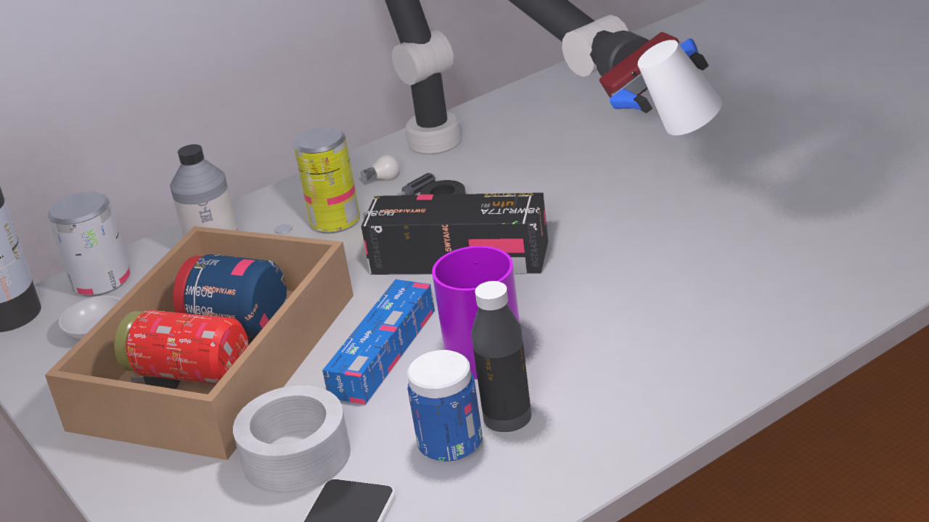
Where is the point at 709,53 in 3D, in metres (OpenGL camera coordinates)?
(0.370, 0.314, -2.044)

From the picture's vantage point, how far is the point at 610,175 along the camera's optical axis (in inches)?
69.31

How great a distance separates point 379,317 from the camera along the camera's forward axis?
58.12 inches

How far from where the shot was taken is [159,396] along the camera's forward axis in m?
1.344

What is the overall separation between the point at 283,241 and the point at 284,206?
0.754 feet

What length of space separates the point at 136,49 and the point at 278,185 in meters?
0.352

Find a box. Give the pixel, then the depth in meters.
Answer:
[379, 341], 1.437 meters

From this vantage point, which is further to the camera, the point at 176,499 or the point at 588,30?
the point at 588,30

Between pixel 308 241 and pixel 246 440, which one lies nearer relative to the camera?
pixel 246 440

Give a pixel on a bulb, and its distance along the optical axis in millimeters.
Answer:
(382,169), 1803 millimeters

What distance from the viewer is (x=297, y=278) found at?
159.5cm

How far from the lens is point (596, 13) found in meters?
2.520

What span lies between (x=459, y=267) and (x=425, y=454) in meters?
0.222

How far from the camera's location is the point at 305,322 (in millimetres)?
1484

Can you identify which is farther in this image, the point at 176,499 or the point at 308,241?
the point at 308,241

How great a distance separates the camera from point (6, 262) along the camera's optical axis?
5.177 ft

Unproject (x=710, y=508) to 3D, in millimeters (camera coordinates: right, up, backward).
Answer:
(388, -390, -2129)

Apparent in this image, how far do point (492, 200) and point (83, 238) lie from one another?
1.605 feet

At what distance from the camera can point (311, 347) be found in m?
1.504
